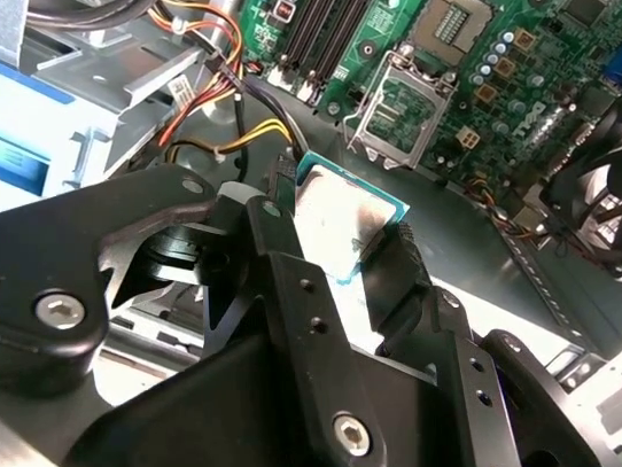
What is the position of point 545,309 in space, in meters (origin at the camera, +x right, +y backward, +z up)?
(0.129, -0.247, -0.042)

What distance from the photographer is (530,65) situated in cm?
29.2

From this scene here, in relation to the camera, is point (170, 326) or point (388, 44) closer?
point (170, 326)

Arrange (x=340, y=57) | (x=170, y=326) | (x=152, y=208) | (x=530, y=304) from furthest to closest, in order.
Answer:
(x=340, y=57)
(x=530, y=304)
(x=170, y=326)
(x=152, y=208)

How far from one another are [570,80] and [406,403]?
29.4cm

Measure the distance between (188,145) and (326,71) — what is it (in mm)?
103

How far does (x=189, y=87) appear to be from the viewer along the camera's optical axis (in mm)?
276

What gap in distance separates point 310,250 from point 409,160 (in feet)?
0.565

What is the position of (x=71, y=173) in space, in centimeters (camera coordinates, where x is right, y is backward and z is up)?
(-9.6, -18.1, 2.4)

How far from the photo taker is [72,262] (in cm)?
7.2

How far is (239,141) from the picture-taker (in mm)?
271

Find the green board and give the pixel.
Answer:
(497,71)

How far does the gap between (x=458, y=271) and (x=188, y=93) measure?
18.7 cm

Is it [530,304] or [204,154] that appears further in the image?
[204,154]

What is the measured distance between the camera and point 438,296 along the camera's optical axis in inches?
4.73

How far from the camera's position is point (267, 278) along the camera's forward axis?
88 millimetres

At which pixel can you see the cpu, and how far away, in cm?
(348, 209), 14.4 cm

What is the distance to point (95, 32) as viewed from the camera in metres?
0.215

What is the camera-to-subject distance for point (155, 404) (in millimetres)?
61
